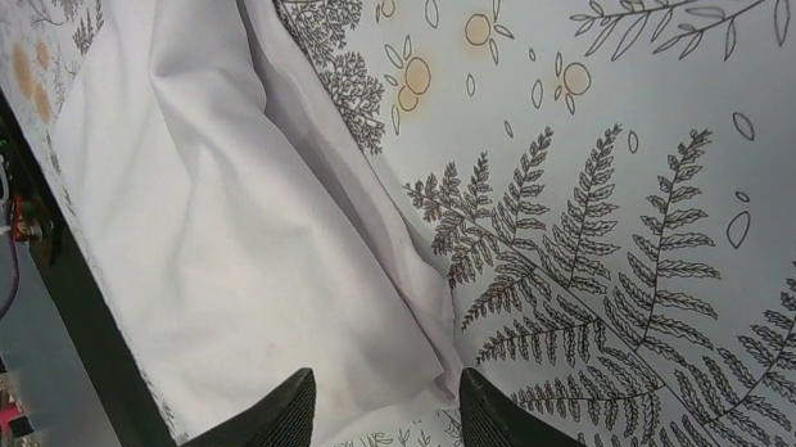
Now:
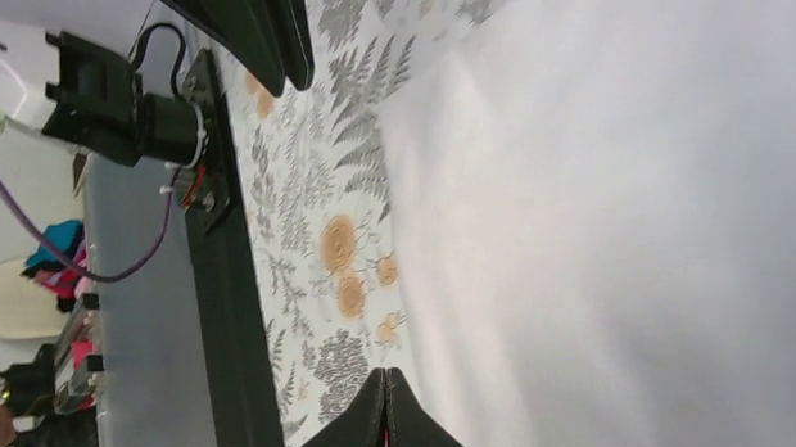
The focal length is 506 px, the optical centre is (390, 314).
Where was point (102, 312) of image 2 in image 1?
[11, 373]
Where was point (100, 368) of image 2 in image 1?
[29, 429]
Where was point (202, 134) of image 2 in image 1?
out of view
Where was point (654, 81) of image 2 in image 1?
out of view
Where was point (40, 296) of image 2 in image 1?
out of view
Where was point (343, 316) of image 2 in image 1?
[180, 313]
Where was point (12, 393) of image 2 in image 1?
out of view
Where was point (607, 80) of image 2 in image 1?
out of view
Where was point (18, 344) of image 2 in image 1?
out of view
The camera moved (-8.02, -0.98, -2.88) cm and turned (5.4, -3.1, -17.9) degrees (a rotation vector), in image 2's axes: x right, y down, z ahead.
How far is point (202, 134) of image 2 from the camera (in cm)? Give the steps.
Same point in image 1: out of view, so can't triangulate
Depth by eye ≈ 49.8 cm
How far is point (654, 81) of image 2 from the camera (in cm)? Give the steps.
Same point in image 1: out of view, so can't triangulate
Depth by eye ≈ 20.5 cm
